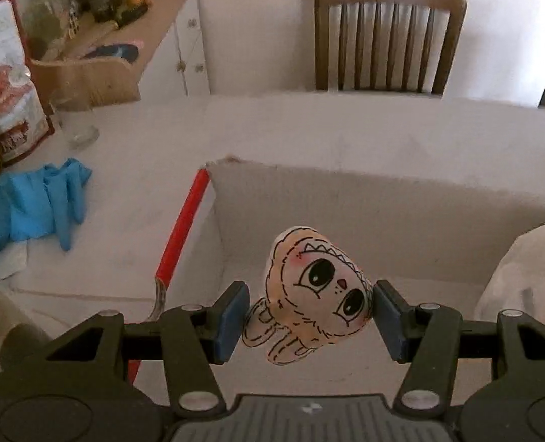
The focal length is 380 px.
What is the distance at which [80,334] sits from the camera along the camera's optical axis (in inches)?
3.28

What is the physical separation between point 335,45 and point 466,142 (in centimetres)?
66.8

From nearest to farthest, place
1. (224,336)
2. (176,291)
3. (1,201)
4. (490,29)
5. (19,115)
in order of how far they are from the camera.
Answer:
(224,336), (176,291), (1,201), (19,115), (490,29)

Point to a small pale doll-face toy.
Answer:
(319,292)

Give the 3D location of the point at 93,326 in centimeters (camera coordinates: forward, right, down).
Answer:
(8.7, -4.6, 2.7)

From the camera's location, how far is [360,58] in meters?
0.963

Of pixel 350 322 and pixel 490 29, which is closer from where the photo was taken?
pixel 350 322

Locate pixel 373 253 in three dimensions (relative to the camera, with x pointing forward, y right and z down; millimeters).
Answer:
(272, 74, 25)

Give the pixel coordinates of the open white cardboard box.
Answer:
(364, 195)

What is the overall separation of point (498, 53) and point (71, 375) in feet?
4.345

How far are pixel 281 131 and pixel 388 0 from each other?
0.673 m

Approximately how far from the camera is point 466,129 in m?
0.412

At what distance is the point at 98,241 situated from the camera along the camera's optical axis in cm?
33.0

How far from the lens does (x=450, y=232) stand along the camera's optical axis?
0.795 feet

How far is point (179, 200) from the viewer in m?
0.358

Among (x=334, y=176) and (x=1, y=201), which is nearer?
(x=334, y=176)

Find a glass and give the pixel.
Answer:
[77,110]

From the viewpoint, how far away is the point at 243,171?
0.239 meters

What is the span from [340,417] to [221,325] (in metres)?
0.052

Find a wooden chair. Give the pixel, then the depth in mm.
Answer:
[385, 39], 914 mm

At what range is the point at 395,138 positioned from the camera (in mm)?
404
